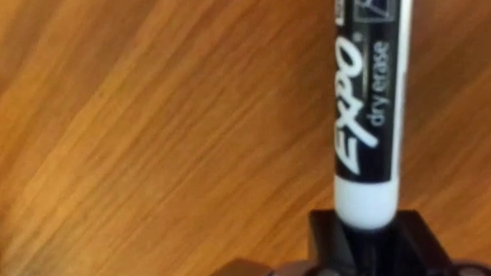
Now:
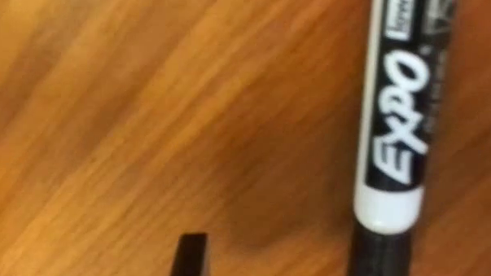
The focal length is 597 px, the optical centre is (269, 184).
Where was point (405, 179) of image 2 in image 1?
moved
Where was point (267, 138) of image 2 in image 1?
[261, 64]
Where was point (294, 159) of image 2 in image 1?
[287, 82]
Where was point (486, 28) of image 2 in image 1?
out of view
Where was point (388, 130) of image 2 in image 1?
moved
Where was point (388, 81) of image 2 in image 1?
moved
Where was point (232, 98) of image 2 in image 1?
[227, 28]
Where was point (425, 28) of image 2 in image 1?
moved
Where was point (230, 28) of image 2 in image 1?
out of view
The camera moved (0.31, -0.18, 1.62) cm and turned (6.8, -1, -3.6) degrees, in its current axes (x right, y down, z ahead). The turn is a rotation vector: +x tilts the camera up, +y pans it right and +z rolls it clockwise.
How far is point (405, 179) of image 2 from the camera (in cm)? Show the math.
Same point in image 1: it moved, so can't triangulate
Depth by eye ≈ 14.9 cm
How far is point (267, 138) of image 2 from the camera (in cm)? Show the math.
Same point in image 1: (261, 64)
Lens distortion: small
Corrected for the turn = (261, 64) rotated by (-6.8, 1, 3.6) degrees = (277, 136)
Shift in x = 277 − 267 = 10 px
Pixels from centre = 277 − 269 = 8 px
Depth = (focal length × move right − pixels from centre × move ahead) / shift = (597 × 0.31 − 8 × 1.62) / 10 = (185.07 − 12.96) / 10 = 172.11 / 10 = 17.2 cm
